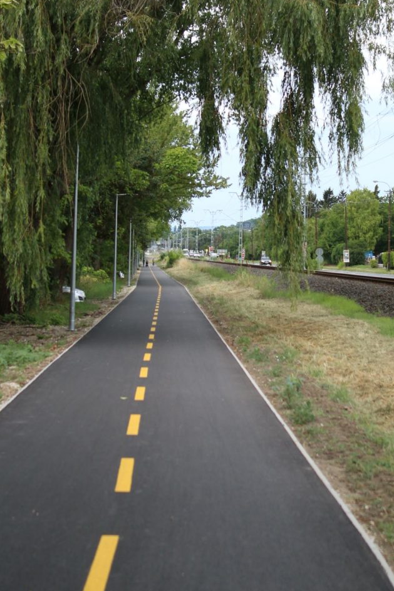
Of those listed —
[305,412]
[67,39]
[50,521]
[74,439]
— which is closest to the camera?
[50,521]

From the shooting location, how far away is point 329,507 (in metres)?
5.81

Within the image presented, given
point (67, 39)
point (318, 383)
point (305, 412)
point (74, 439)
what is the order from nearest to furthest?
1. point (74, 439)
2. point (305, 412)
3. point (318, 383)
4. point (67, 39)

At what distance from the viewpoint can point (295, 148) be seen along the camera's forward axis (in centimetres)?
1546

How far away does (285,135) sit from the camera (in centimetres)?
1535

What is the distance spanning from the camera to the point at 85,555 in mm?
4674

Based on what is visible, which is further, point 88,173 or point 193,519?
point 88,173

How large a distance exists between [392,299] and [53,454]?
2284cm

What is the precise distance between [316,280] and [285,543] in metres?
41.6

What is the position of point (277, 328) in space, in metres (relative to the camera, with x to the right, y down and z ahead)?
(2.32, 0.96, 20.41)

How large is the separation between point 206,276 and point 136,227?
989cm

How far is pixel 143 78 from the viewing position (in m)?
16.6

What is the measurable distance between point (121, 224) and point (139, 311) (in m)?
13.6

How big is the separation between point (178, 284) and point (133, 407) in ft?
144

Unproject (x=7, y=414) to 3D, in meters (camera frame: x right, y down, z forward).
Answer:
(-2.49, 1.56, 8.95)

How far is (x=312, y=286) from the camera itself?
1577 inches

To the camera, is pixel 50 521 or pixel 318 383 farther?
pixel 318 383

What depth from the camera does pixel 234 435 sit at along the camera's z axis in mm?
8099

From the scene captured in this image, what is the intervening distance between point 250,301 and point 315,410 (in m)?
21.5

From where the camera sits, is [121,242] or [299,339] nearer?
[299,339]

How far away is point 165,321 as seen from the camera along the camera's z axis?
23.2m

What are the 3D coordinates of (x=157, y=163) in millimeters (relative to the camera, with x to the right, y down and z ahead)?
(-1923, -6373, 33251)

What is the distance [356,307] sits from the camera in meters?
25.7
